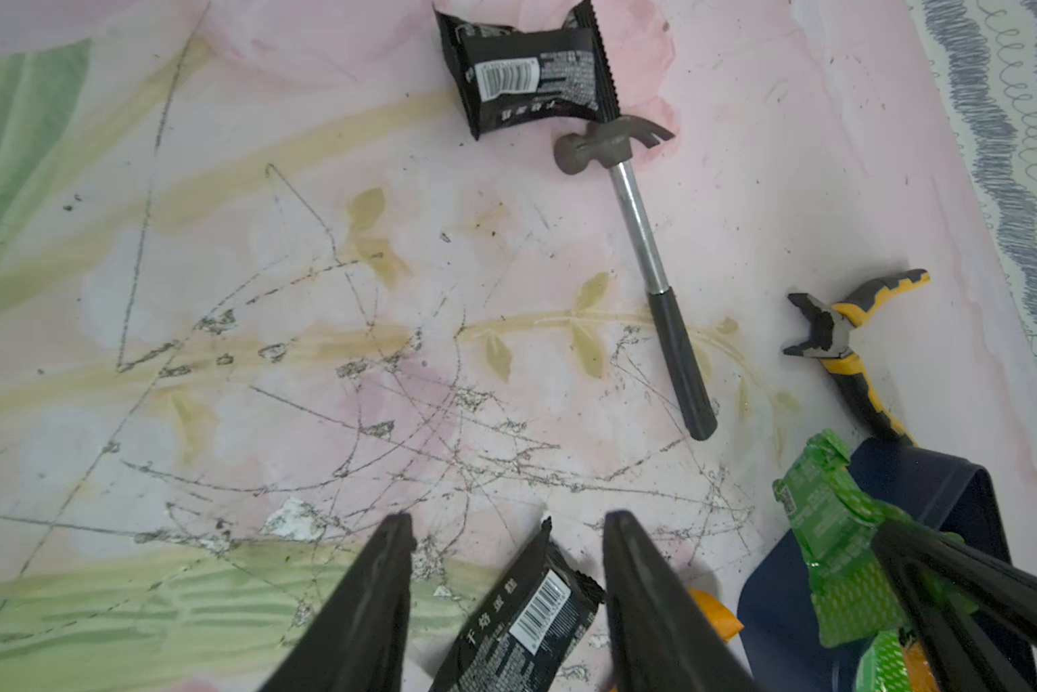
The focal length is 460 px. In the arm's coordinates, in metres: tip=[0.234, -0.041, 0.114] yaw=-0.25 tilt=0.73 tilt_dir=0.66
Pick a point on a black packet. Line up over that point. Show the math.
Black packet: pixel (528, 623)
Going straight down, the gripper lands at: (391, 437)
Gap right in the image ≈ 0.053 m
Gap up in the image ≈ -0.072 m
Image right, in the arm's axes = (cos(yaw), sin(yaw)) = (cos(-0.25), sin(-0.25)) = (0.969, -0.247)
Image up, in the arm's axes = (-sin(yaw), cos(yaw)) = (0.247, 0.969)
Move = gap right · image right + gap up · image up = 0.053 · (0.969, -0.247) + (-0.072) · (0.247, 0.969) = (0.034, -0.083) m
New position = tip + move = (0.234, -0.041) + (0.034, -0.083) = (0.268, -0.124) m
Length of the move = √(0.034² + (-0.083)²) = 0.090 m
Already lined up (within 0.02 m)? 0.090 ≥ 0.02, so no
